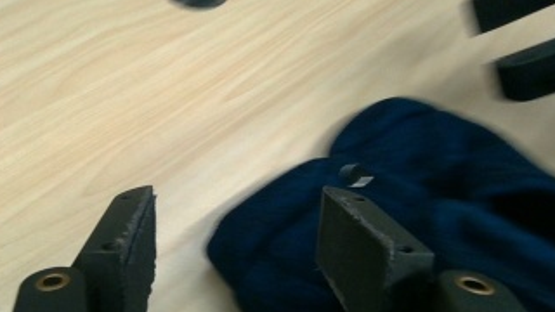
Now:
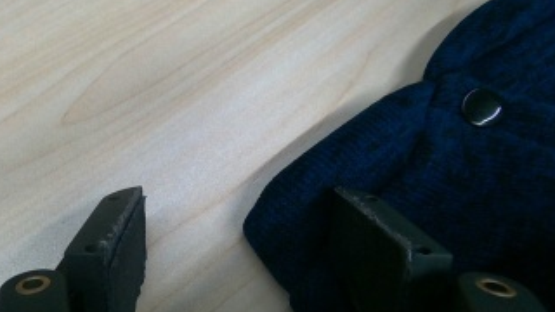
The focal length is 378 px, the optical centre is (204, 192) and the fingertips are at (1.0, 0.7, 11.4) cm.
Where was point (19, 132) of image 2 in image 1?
[57, 200]
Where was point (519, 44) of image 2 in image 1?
[382, 136]
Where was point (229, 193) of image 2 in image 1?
[190, 237]
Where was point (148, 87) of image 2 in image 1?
[140, 170]
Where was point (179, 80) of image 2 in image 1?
[160, 165]
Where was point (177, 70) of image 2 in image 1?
[160, 158]
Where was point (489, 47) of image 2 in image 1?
[365, 137]
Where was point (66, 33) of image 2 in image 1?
[88, 136]
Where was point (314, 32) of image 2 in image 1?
[253, 130]
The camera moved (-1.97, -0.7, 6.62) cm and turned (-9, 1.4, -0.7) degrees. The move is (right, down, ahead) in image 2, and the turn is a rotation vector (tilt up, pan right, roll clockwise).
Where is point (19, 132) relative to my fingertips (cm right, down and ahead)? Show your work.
In image 1: (57, 200)
Lens distortion: small
Without the rotation = (57, 200) rotated by (9, -1.4, 0.7) degrees = (45, 138)
Shift in x = 45 − 19 = 26 px
Pixels from centre = 45 − 204 = -159 px
Depth = (focal length × move right − pixels from centre × move ahead) / shift = (378 × (-1.97) − (-159) × 6.62) / 26 = (-744.66 − (-1052.58)) / 26 = 307.92 / 26 = 11.8 cm
Right of the camera = (x − centre x) × depth / focal length = (19 − 204) × 11.8 / 378 = -5.8 cm
Down from the camera = (y − centre y) × depth / focal length = (132 − 192) × 11.8 / 378 = -1.9 cm
From the fingertips = (right, down, depth) − fingertips = (-5.8, -1.9, 11.8) − (1.0, 0.7, 11.4) = (-6.8, -2.6, 0.4) cm
Between the fingers? no
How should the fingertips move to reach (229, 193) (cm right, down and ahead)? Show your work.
In image 1: (190, 237)
Lens distortion: small
Without the rotation = (190, 237) rotated by (9, -1.4, 0.7) degrees = (181, 177)
Shift in x = 181 − 229 = -48 px
Pixels from centre = 181 − 204 = -23 px
Depth = (focal length × move right − pixels from centre × move ahead) / shift = (378 × (-1.97) − (-23) × 6.62) / (-48) = (-744.66 − (-152.26)) / (-48) = -592.4 / (-48) = 12.3 cm
Right of the camera = (x − centre x) × depth / focal length = (229 − 204) × 12.3 / 378 = 0.8 cm
Down from the camera = (y − centre y) × depth / focal length = (193 − 192) × 12.3 / 378 = 0.0 cm
From the fingertips = (right, down, depth) − fingertips = (0.8, 0.0, 12.3) − (1.0, 0.7, 11.4) = (-0.2, -0.7, 0.9) cm
Between the fingers? maybe
